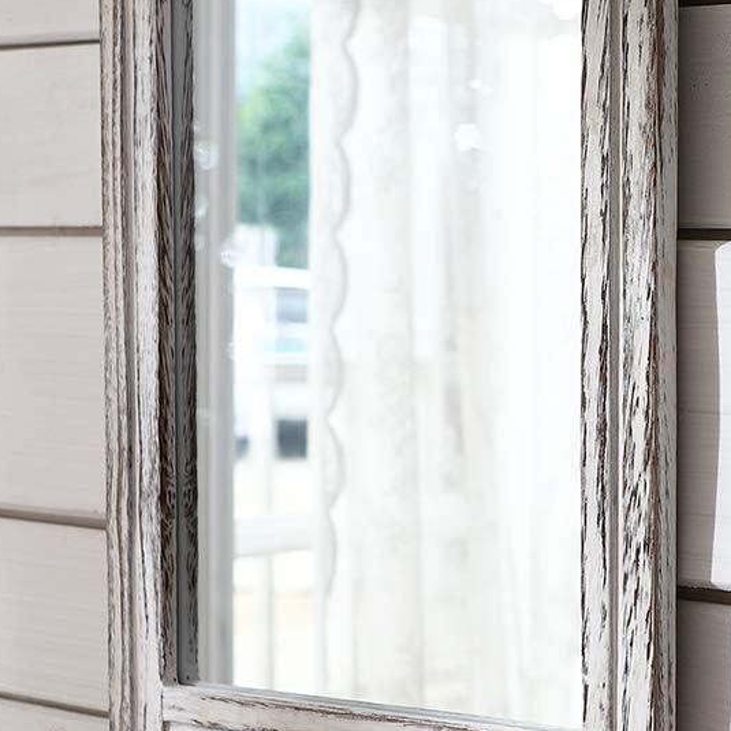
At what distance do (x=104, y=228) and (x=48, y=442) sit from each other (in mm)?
150

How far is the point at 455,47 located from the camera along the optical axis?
1489 millimetres

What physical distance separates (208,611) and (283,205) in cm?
37

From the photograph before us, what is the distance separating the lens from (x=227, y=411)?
1.14 metres

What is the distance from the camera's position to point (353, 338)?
1.48 meters

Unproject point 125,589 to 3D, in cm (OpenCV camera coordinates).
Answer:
(-15, 14, 108)

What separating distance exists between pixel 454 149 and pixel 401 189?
6 centimetres

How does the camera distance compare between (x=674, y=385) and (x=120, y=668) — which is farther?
(x=120, y=668)

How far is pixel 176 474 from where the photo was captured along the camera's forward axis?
1.07 meters

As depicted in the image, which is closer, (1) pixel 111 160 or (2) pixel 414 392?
(1) pixel 111 160

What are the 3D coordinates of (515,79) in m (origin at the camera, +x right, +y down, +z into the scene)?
(0.12, -0.23, 1.44)

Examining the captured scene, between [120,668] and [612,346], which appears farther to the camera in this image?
[120,668]

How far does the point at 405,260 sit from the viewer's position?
159cm

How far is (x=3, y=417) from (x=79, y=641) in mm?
158

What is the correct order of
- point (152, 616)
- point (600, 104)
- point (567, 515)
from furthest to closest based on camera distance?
point (567, 515), point (152, 616), point (600, 104)

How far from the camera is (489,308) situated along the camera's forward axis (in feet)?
5.18

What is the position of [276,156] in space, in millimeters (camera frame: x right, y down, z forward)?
(-65, -155, 1312)

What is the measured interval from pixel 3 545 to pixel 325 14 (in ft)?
1.47

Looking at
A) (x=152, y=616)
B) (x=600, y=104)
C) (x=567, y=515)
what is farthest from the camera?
(x=567, y=515)

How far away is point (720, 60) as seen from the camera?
89 centimetres

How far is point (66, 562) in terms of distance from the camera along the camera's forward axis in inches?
44.9

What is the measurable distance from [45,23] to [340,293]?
399 mm

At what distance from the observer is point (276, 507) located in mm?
1237
